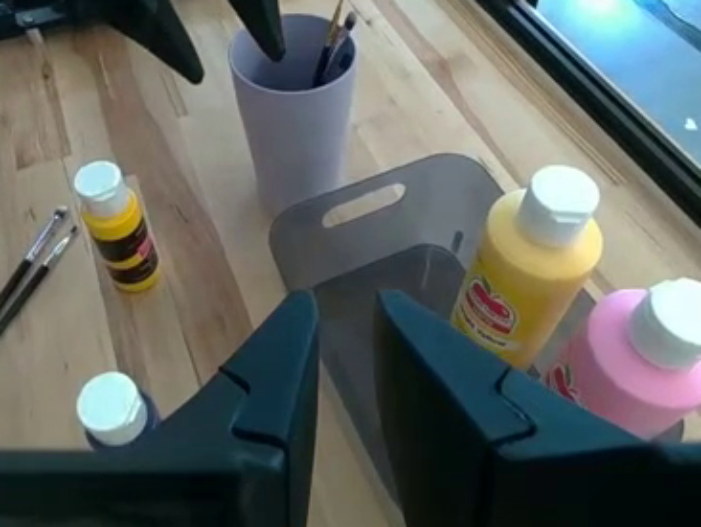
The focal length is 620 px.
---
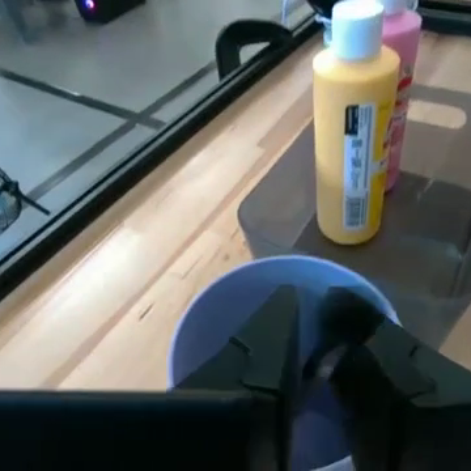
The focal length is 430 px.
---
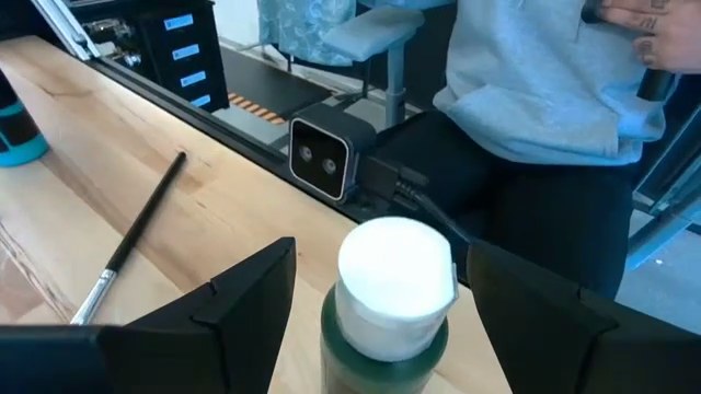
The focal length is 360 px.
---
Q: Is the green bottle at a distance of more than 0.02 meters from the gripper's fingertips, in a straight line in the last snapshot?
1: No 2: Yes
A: 2
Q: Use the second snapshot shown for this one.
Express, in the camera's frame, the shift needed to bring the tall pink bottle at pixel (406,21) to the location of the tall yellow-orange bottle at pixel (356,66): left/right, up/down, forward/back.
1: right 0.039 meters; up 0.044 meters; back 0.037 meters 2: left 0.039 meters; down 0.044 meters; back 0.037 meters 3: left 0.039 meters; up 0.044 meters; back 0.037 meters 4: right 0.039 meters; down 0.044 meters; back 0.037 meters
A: 2
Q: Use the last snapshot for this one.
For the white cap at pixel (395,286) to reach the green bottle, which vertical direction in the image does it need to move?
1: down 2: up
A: 1
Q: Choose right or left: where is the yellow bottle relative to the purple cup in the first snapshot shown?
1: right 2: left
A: 1
